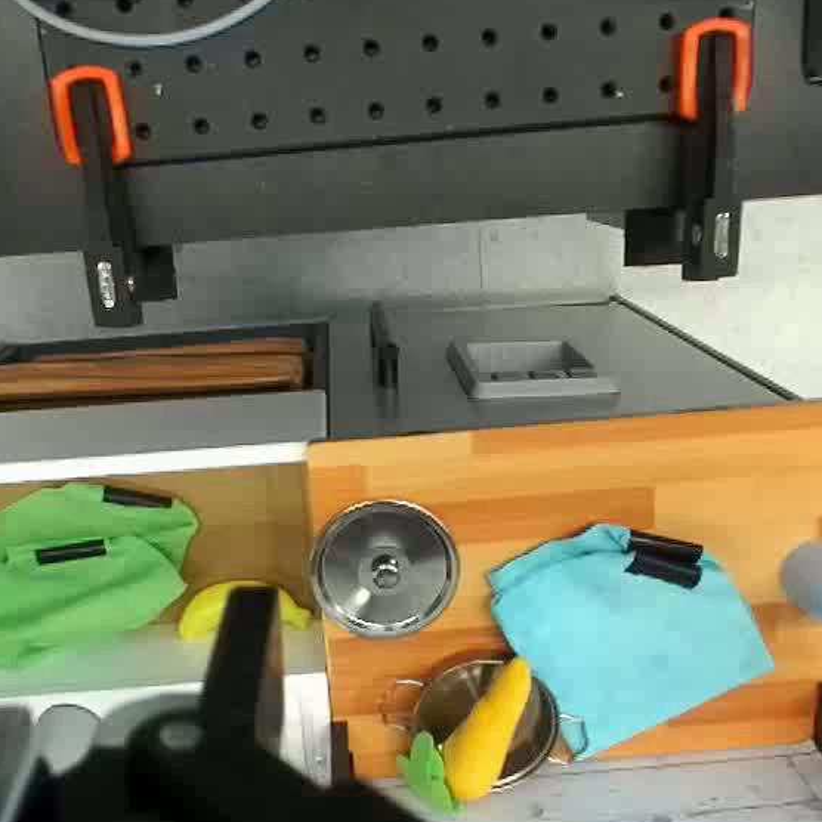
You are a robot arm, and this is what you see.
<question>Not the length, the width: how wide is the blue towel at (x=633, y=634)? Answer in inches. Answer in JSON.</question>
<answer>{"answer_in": 5.7}</answer>
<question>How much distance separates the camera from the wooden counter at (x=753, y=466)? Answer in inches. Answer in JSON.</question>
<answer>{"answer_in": 28.3}</answer>
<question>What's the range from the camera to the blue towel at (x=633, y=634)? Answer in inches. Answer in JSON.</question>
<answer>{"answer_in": 28.7}</answer>
